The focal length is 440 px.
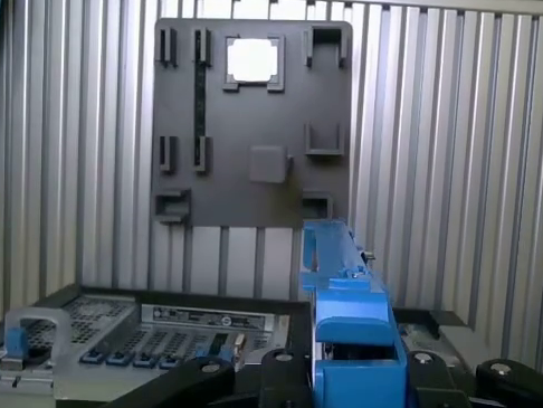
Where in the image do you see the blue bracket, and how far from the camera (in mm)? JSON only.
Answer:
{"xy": [353, 366], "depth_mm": 106}

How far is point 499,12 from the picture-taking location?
45.0cm

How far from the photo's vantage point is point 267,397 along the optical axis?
0.093m

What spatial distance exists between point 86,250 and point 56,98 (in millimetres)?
164

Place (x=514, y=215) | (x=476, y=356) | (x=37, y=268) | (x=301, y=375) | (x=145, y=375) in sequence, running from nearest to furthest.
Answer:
(x=301, y=375) → (x=145, y=375) → (x=476, y=356) → (x=514, y=215) → (x=37, y=268)

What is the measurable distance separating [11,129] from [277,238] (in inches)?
12.01

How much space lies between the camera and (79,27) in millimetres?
471

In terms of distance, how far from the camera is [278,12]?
0.462 m

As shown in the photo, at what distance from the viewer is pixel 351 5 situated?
456 millimetres

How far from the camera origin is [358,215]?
18.52 inches

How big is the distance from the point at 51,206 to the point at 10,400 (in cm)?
21.4

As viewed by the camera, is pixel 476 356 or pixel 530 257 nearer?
pixel 476 356

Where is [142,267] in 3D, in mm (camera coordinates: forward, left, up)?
(487, 138, -68)

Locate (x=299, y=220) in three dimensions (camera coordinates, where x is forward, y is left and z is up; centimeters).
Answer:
(46.9, -3.1, -1.8)

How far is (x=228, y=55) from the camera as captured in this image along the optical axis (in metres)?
0.448

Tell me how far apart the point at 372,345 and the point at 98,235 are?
1.399ft

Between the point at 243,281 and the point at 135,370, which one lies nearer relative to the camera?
the point at 135,370

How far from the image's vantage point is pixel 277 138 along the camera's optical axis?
1.522 feet
